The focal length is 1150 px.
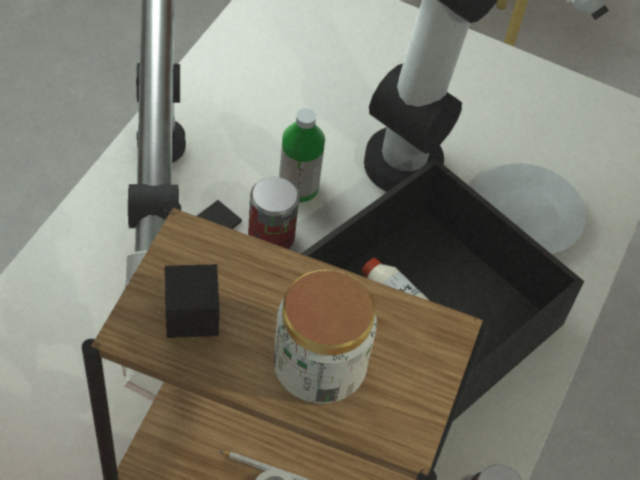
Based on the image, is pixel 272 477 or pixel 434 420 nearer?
pixel 434 420

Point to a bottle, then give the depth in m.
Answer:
[303, 154], 1.752 m

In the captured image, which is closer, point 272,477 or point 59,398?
point 272,477

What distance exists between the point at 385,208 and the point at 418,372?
73.6 cm

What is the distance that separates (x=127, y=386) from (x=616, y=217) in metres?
0.873

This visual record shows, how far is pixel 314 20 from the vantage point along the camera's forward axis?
2099 millimetres

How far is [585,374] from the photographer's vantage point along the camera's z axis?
2.562 meters

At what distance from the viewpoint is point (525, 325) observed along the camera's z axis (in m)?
1.603

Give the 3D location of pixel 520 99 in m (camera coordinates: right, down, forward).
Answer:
(0.355, -0.249, 2.025)

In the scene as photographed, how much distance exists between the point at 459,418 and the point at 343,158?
0.501 metres

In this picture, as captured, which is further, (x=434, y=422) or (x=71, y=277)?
(x=71, y=277)

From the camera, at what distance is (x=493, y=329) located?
1.734 meters

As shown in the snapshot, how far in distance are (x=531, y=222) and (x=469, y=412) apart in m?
0.370

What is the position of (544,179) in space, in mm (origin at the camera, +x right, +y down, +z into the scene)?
(373, -100, 1902)

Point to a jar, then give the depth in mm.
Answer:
(324, 336), 920 mm

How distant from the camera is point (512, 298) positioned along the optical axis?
69.69 inches

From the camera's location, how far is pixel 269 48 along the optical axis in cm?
204.7

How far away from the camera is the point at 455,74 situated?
6.720 feet

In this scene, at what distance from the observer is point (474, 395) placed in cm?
162.8
